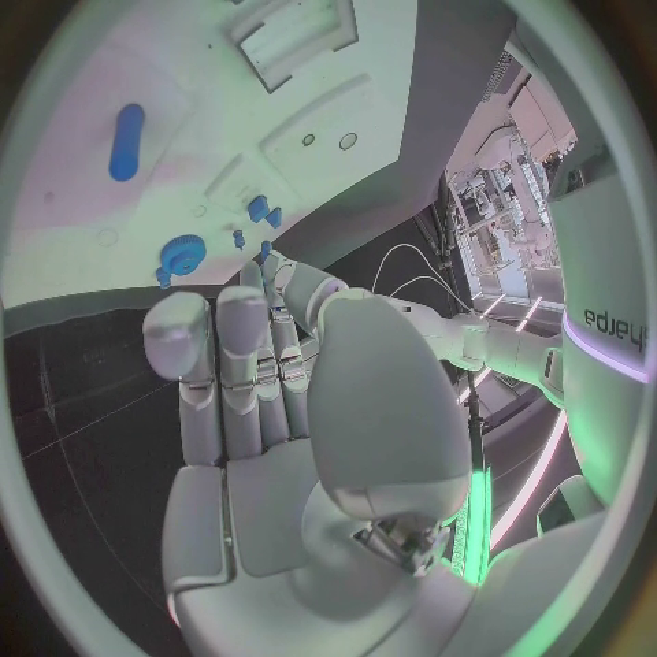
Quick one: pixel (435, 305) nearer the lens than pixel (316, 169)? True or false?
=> False
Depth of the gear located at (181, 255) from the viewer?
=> 0.180 meters
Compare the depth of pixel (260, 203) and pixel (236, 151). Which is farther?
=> Pixel (260, 203)
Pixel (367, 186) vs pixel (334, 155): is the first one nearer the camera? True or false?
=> False
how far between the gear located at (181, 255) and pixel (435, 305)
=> 0.746 meters
